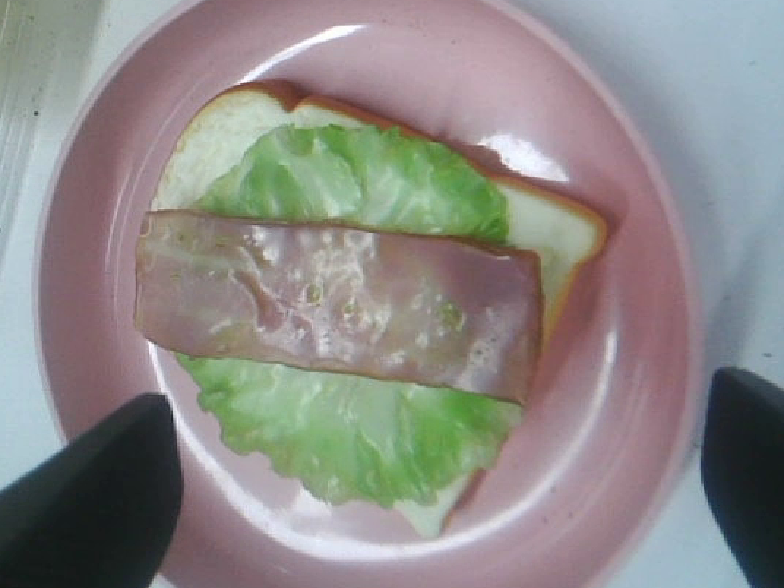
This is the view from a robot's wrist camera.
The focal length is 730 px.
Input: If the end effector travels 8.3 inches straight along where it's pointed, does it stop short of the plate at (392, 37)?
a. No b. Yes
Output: a
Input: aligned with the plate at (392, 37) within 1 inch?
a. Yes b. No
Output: b
